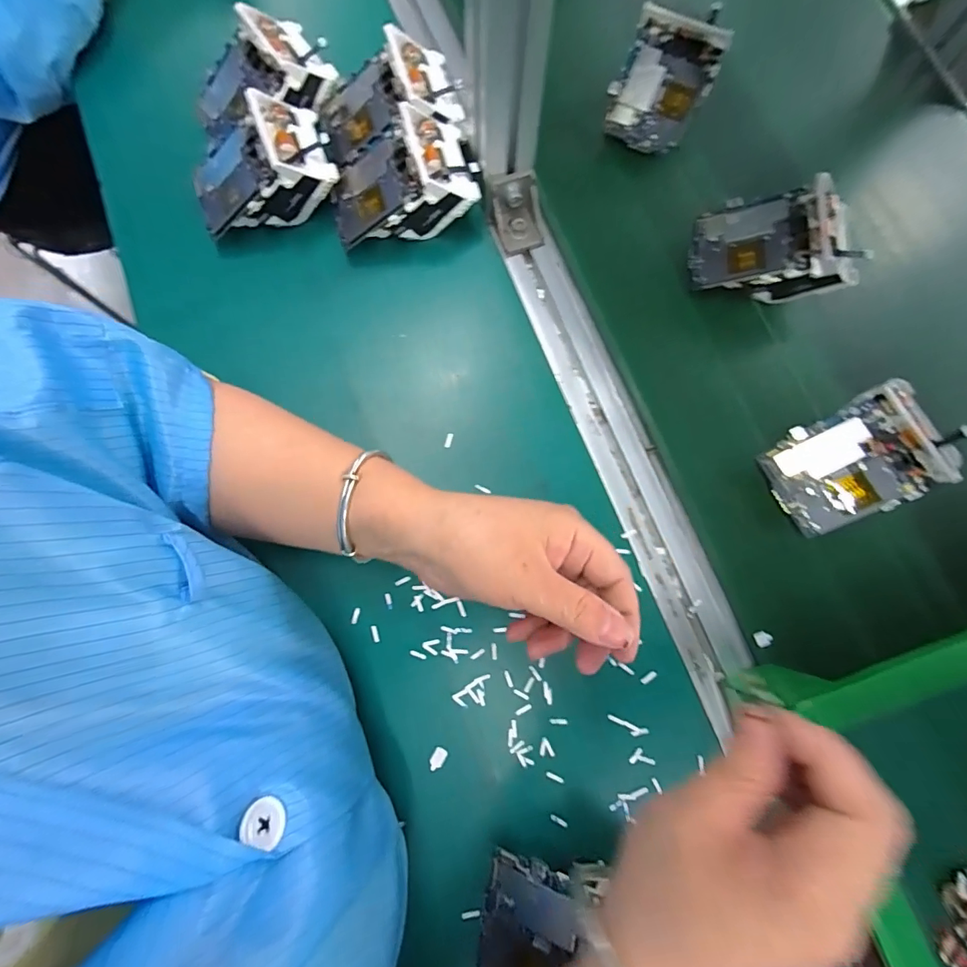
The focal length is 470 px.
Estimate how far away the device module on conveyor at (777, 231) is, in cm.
36.4
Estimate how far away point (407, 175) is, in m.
0.35
